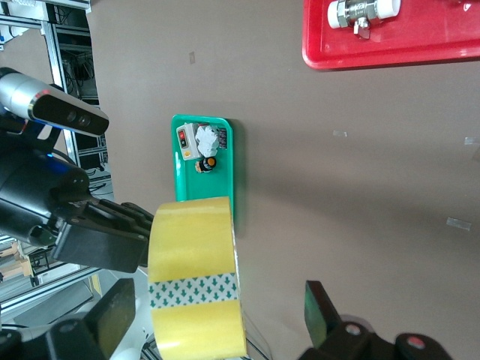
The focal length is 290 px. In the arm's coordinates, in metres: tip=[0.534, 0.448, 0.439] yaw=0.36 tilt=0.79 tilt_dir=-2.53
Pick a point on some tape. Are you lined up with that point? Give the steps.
Tape: pixel (196, 277)
Where the gripper would land if lowered vertically: (222, 286)
Offset right in the image ~ -0.012 m
Offset up in the image ~ 0.006 m
Image right, in the arm's axes = (cos(yaw), sin(yaw)) = (cos(0.36), sin(0.36)) = (0.936, 0.352)
Image up, in the arm's axes = (-sin(yaw), cos(yaw)) = (-0.352, 0.936)
Move = offset right * image right + offset up * image up = -0.012 * (0.936, 0.352) + 0.006 * (-0.352, 0.936) = (-0.013, 0.001) m
New position = tip + move = (0.534, 0.448) + (-0.013, 0.001) = (0.521, 0.449) m
Length of the move = sqrt((-0.013)**2 + 0.001**2) = 0.013 m
Lined up (within 0.02 m)? 0.013 < 0.02, so yes
